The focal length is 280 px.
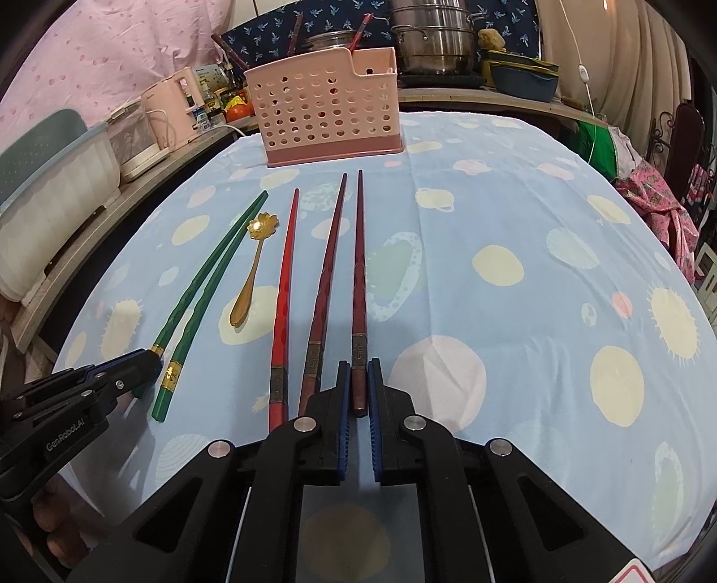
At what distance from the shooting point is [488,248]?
0.17 m

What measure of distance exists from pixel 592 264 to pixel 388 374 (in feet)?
0.54

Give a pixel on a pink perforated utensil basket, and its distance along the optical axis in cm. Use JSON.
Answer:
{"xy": [326, 112], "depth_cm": 27.5}

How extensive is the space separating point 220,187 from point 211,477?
1.218 feet

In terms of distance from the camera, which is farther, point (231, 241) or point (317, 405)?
point (231, 241)

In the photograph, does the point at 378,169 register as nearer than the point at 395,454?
No

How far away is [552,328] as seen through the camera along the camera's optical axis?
12.4cm

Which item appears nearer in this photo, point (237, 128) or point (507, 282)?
point (507, 282)

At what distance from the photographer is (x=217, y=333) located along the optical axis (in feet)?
0.52

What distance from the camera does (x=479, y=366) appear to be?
0.12 metres

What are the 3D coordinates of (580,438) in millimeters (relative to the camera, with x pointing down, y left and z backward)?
(62, -100, -85)

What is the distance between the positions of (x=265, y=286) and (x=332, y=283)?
0.156 feet

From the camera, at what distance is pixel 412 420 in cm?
7.3

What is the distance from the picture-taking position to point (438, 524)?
3.9 cm

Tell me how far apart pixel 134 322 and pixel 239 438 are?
15.8 centimetres

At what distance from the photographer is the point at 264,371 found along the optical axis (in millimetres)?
135

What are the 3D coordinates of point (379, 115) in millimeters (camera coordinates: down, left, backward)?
(-223, -23, -278)

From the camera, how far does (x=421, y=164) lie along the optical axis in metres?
0.27
